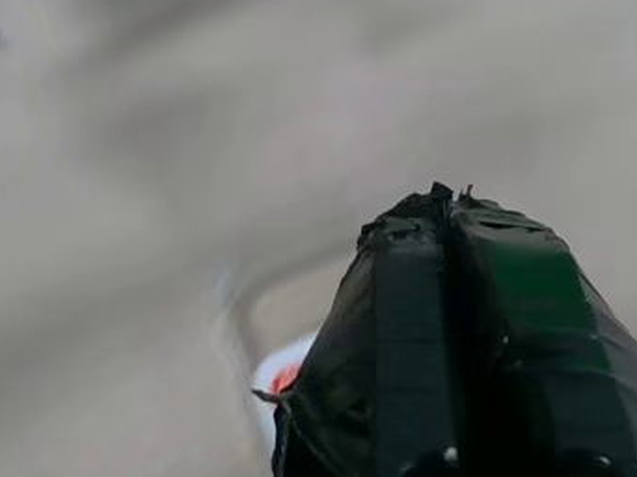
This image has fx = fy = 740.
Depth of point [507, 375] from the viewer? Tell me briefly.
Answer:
Depth: 6 cm.
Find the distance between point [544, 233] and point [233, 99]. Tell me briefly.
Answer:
Best guess: 14 cm.
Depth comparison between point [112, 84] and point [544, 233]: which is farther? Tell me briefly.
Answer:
Point [112, 84] lies farther out.
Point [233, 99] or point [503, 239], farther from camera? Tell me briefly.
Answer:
Point [233, 99], it's more distant.
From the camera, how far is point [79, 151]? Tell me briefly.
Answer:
Maybe 20 cm.
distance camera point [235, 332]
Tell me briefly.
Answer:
I'd estimate 17 cm.
